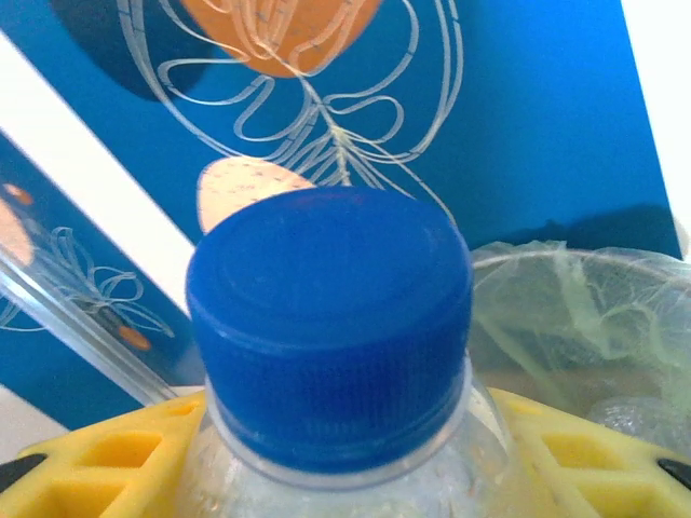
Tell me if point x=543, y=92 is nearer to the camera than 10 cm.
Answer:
No
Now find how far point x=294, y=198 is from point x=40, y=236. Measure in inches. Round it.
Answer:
25 in
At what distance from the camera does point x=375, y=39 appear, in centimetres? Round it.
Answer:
26 cm
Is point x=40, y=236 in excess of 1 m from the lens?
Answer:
No
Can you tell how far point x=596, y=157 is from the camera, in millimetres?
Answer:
254 mm
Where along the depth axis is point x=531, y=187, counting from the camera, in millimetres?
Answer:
282 mm
